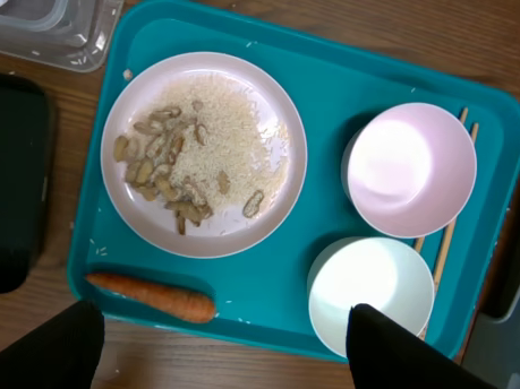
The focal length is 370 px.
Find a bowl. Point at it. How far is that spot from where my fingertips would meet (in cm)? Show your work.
Where the fingertips would meet: at (223, 318), depth ≈ 9.5 cm
Bowl: at (410, 158), depth ≈ 36.2 cm
Ahead = object depth - fingertip depth = 36.2 - 9.5 = 26.7 cm
Right of the fingertips ≈ 18.2 cm
Down from the fingertips ≈ -6.3 cm
Distance = sqrt(ahead^2 + right^2 + down^2) = sqrt(26.7^2 + 18.2^2 + (-6.3)^2) = 32.9 cm
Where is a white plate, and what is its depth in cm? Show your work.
Position in the image: (229, 233)
Edges: (101, 154), (306, 154)
Span in pixels = 306 - 101 = 205 px
True span ≈ 18.7 cm
Depth = focal length * true span / span in pixels = 370 * 18.7 / 205 = 33.8 cm
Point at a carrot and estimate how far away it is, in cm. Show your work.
Position in the image: (181, 302)
Edges: (88, 280), (215, 312)
Span in pixels = sqrt((215 - 88)^2 + (312 - 280)^2) = 131 px
True span ≈ 12.4 cm
Depth = focal length * true span / span in pixels = 370 * 12.4 / 131 = 35.0 cm
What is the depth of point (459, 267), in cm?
39.2
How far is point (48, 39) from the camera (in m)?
0.33
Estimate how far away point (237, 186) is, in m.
0.35
